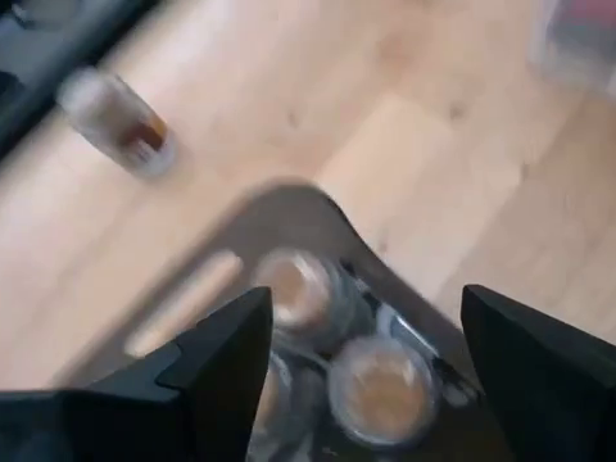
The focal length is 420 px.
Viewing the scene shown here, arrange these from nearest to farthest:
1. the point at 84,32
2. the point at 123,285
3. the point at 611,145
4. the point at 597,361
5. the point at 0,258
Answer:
the point at 597,361 → the point at 611,145 → the point at 123,285 → the point at 0,258 → the point at 84,32

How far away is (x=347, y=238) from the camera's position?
227 millimetres

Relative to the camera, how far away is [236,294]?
230 mm

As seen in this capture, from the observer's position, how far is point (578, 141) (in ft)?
0.71

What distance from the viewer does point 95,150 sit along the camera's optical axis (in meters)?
0.29

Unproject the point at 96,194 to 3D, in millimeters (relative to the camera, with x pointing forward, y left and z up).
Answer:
(276, 138, 24)

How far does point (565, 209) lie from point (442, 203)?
6.1 cm

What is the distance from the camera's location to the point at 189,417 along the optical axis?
0.202ft

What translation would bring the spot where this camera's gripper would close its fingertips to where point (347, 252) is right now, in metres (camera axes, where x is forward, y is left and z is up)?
(0.115, -0.007, 0.009)

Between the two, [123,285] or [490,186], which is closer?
[490,186]

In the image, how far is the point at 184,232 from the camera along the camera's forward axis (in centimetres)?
25.1

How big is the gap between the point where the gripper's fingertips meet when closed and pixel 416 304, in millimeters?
107

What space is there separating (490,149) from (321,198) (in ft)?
0.32

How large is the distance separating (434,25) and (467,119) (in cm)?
7.6

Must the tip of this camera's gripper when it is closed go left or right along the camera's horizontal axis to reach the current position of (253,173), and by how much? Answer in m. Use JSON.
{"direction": "left", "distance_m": 0.047}

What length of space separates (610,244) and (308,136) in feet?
0.56

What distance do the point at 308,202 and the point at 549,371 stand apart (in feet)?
0.60

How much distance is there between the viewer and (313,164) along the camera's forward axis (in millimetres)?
248

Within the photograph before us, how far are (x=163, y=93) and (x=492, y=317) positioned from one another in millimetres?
277

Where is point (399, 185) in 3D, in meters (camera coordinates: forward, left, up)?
(0.232, -0.052, 0.025)

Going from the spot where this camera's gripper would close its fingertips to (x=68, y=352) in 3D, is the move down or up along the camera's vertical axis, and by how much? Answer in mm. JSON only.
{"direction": "down", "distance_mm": 49}

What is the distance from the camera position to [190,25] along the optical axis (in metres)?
0.31

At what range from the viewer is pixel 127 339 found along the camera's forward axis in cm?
23.5

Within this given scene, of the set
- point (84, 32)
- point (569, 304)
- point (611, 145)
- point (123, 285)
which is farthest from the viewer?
point (84, 32)

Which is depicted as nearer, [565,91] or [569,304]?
[569,304]

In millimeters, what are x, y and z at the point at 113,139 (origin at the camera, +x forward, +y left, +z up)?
(246, 113, 54)
